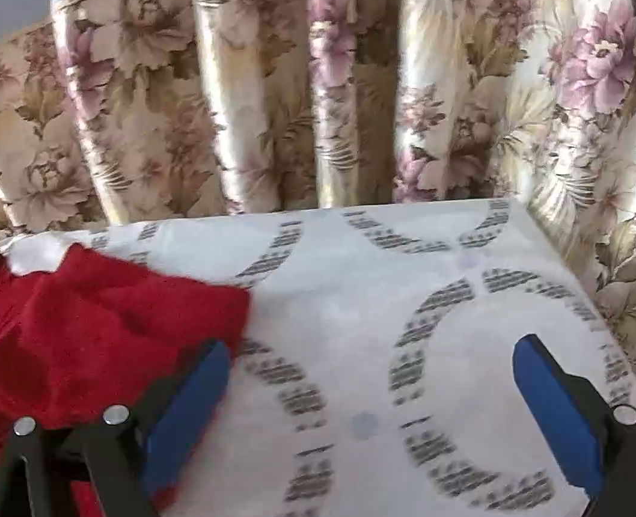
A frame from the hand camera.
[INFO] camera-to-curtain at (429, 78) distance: 342 mm
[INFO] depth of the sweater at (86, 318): 223 mm
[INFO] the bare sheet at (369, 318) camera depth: 245 mm
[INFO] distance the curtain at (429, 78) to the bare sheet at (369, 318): 261 mm
